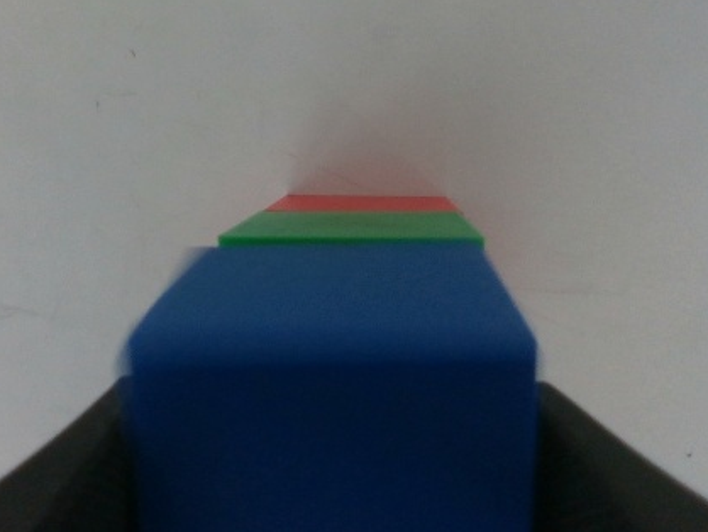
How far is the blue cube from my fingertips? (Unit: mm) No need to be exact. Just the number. 24
